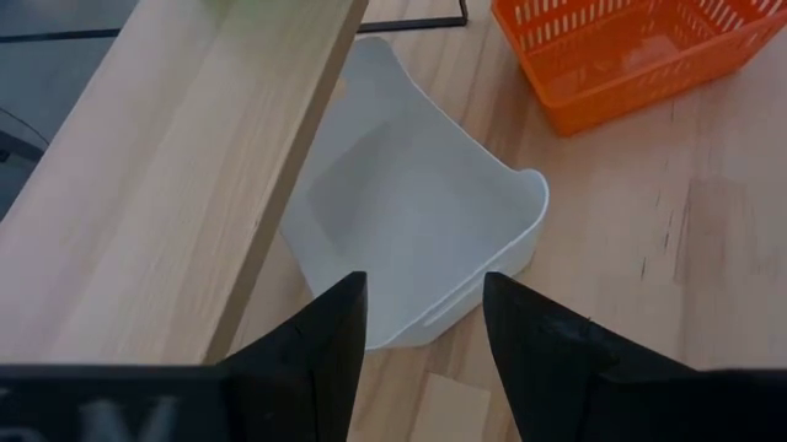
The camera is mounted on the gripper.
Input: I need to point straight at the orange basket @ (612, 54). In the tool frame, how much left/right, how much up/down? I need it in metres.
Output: right 0.157 m, up 0.076 m
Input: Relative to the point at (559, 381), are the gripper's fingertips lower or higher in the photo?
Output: higher
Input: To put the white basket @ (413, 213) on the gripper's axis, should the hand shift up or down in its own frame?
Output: down
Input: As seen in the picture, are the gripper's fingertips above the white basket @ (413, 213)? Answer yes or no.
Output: no
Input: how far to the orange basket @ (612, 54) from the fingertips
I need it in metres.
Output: 0.294 m
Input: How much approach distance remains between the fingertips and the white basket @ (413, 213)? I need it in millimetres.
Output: 202 mm
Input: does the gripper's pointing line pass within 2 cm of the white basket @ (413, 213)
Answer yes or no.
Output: no
